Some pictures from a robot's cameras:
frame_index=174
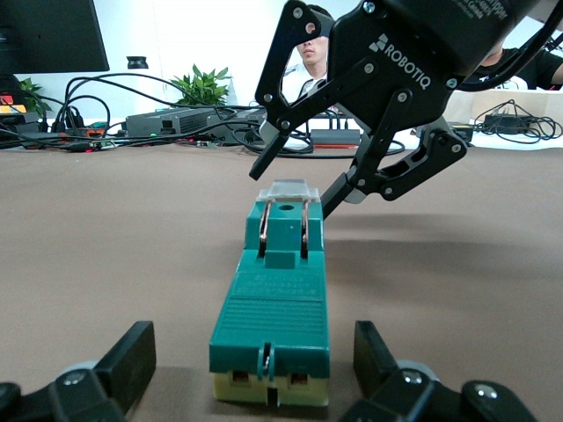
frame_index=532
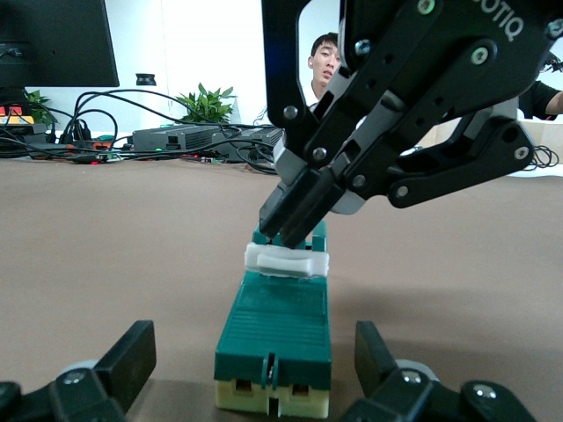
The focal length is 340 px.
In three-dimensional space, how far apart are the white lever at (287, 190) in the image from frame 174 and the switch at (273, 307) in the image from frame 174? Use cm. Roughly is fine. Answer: I'd say 10 centimeters.
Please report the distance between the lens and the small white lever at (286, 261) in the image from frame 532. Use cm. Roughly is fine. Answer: 16 centimeters from the camera.
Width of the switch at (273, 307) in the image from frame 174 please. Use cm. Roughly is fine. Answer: 4 centimeters, roughly.
